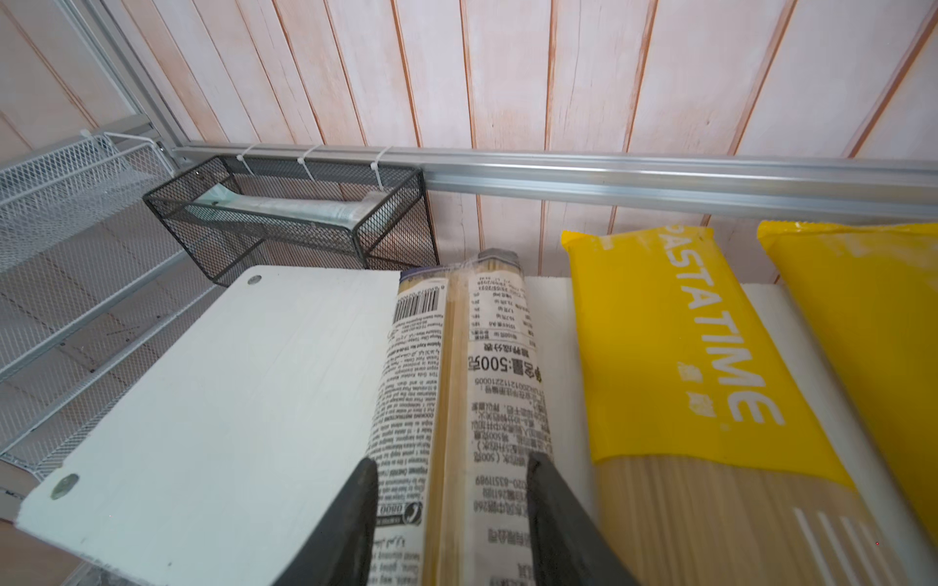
Which vertical edge of the frame is the closest one to the yellow PASTATIME bag at x=685, y=354, left or right?
[a] left
[b] right
b

Suppose the image is cut in two down the middle and only the right piece is saved. Is the part of the yellow PASTATIME bag at x=685, y=354 in the saved piece?
[a] no
[b] yes
b

